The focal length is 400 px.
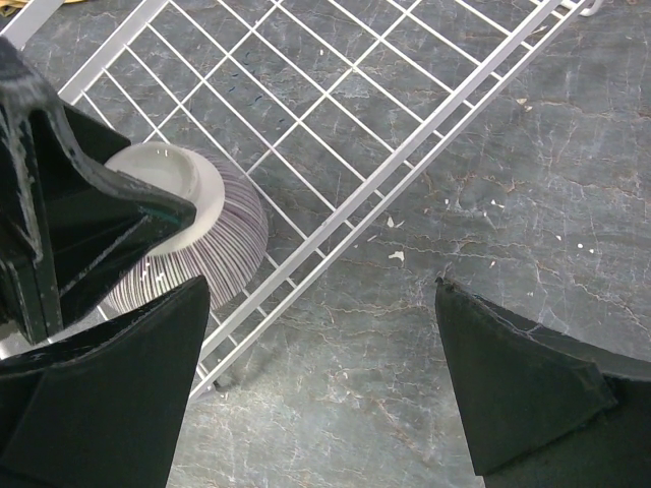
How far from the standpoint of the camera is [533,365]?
0.08 m

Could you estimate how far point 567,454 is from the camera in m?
0.07

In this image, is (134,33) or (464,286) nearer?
(464,286)

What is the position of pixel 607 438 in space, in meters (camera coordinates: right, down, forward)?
(0.044, 0.030, 0.061)

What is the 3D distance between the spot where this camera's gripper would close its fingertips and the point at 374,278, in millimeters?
140

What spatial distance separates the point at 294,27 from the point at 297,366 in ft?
0.92

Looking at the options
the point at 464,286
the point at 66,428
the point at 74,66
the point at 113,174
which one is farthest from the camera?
the point at 74,66

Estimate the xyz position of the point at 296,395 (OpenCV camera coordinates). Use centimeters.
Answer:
(-2.0, 10.7, 28.1)

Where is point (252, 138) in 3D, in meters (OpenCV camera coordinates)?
(-0.060, -0.088, 0.329)

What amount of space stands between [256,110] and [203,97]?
0.06 m

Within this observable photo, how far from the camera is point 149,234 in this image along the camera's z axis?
17.2 cm

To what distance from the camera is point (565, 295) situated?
0.25 meters

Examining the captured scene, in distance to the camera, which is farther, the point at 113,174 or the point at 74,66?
the point at 74,66

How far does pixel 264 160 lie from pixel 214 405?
0.634ft

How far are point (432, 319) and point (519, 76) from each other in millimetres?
188

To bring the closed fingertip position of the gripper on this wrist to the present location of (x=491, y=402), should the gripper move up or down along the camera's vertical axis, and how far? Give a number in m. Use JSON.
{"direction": "down", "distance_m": 0.023}

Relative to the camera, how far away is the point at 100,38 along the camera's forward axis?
1.287 feet

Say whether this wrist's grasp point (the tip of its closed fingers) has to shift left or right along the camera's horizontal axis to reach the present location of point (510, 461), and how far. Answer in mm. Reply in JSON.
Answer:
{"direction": "right", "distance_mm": 44}

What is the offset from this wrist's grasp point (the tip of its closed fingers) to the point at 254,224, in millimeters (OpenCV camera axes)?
(-39, -29, 81)

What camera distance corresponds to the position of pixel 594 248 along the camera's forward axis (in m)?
0.26

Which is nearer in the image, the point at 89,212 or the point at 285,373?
the point at 89,212

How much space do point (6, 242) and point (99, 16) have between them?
0.40 metres

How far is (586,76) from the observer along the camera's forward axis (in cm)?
27.8

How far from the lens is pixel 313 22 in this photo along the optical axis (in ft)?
1.11

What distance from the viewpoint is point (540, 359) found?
0.255 feet

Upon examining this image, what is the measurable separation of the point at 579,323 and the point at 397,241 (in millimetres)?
127

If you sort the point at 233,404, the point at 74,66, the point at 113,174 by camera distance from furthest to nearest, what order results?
1. the point at 74,66
2. the point at 233,404
3. the point at 113,174
